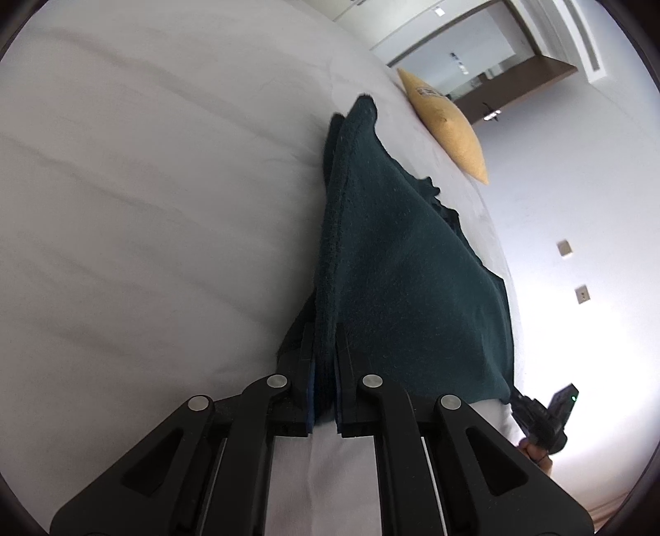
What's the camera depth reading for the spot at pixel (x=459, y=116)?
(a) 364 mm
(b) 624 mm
(b)
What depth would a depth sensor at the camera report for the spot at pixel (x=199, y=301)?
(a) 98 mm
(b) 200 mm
(a)
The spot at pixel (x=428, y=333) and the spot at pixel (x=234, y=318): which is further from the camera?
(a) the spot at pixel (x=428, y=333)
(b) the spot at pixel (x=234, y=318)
(a)
